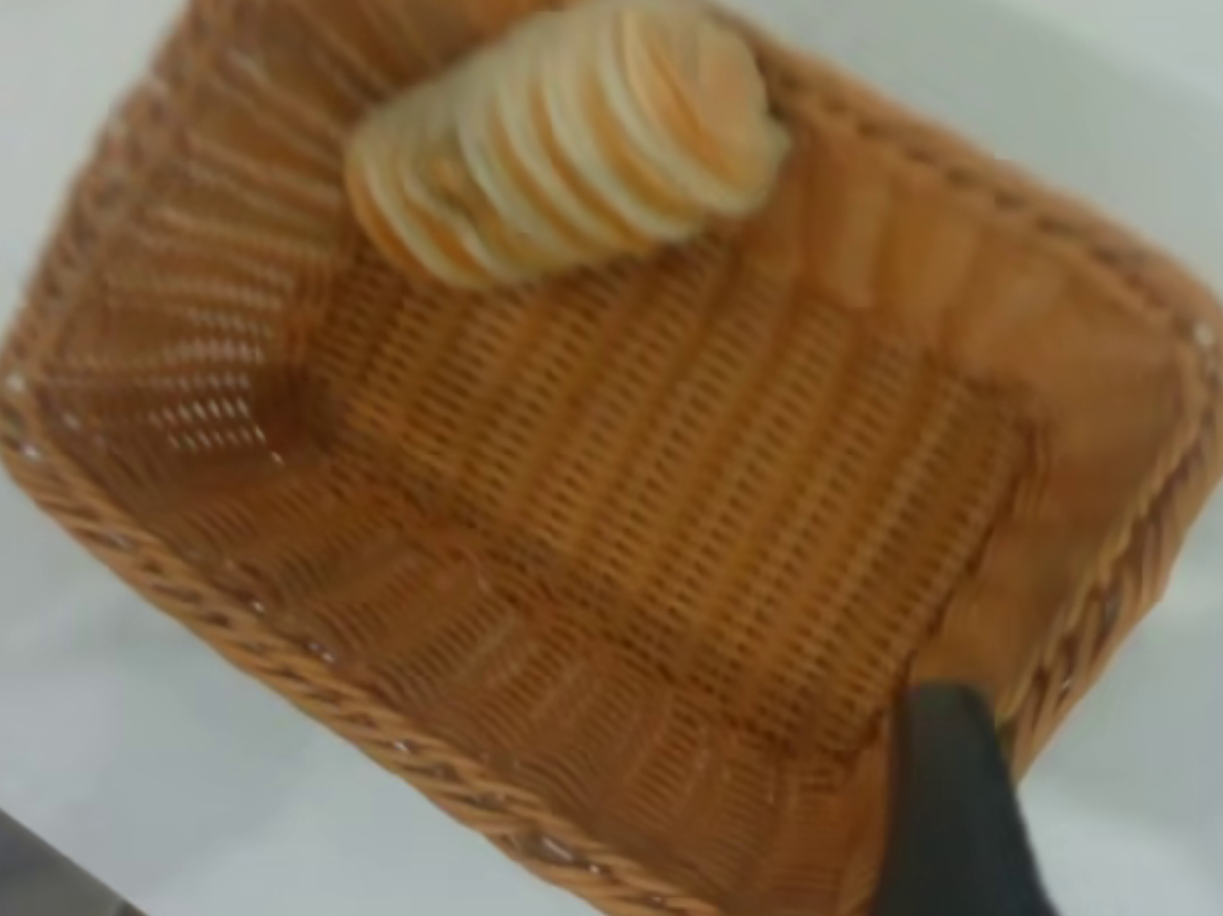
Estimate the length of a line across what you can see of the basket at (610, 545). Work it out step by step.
Actual span: about 28.6 cm
Edges: (105, 134), (1078, 695)
Span in the image = sqrt((1078 - 105)^2 + (695 - 134)^2) = 1123 px
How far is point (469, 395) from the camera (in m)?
0.443
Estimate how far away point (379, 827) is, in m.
0.452
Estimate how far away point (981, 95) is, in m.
0.418
